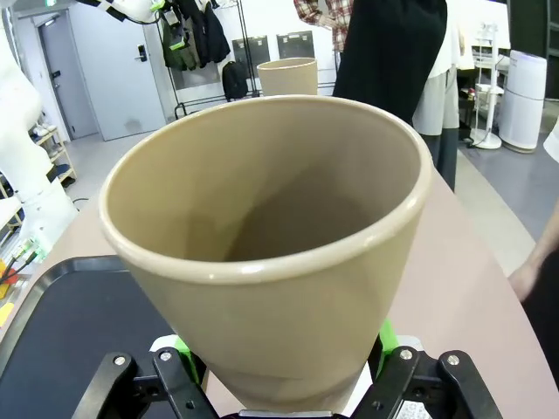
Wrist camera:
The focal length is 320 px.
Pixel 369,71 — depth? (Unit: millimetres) ~1238 mm
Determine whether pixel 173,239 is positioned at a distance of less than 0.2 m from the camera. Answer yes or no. yes
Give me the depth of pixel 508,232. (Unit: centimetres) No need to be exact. ~146 cm
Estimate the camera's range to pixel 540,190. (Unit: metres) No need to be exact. ~1.71 m
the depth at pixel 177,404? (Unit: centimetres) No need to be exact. ~8 cm
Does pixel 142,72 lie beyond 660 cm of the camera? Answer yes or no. no
